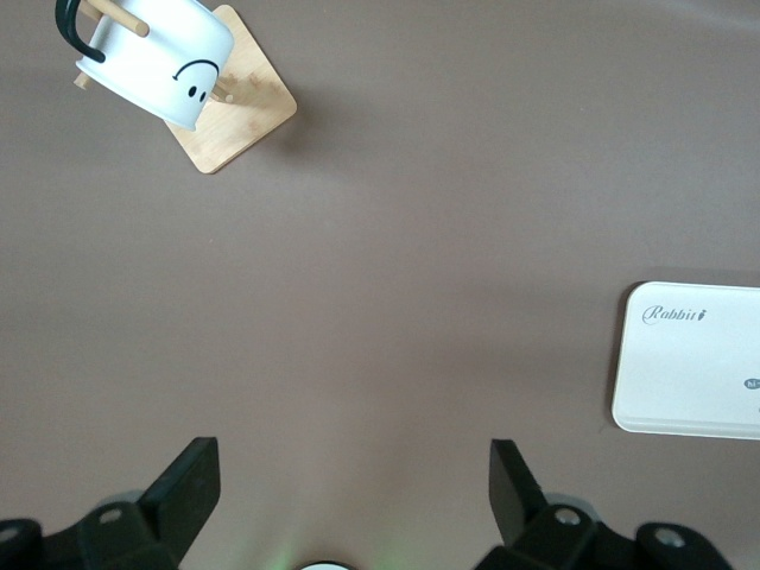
sideways and vertical correction to aim the gripper at the cup handle (centimeters)? A rough figure will do. Use a full sentence.
The alignment correction needed for the cup handle in the tool frame is 20 cm left and 22 cm up.
